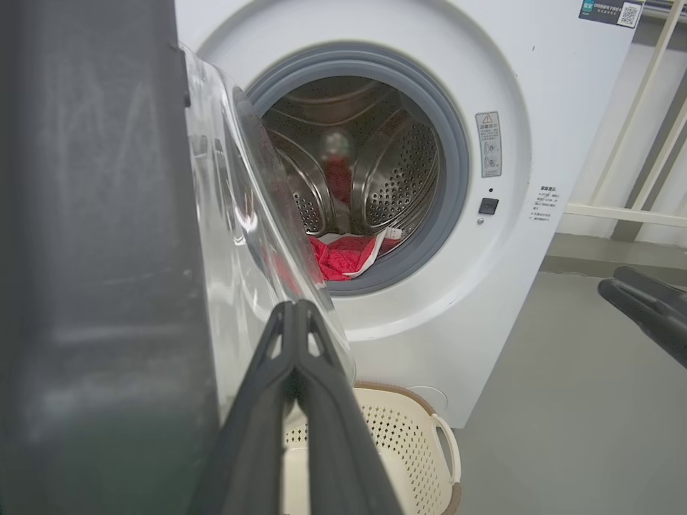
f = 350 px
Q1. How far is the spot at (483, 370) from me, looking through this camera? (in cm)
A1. Approximately 62.1 cm.

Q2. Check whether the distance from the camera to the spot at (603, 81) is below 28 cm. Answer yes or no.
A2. No.

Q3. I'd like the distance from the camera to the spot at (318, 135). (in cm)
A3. Approximately 80.2 cm.

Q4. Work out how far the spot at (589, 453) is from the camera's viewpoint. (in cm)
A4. Approximately 71.3 cm.

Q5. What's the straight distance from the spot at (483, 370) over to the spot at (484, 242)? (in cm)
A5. Approximately 24.2 cm.

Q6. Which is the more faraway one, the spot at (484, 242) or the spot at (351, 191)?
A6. The spot at (351, 191).

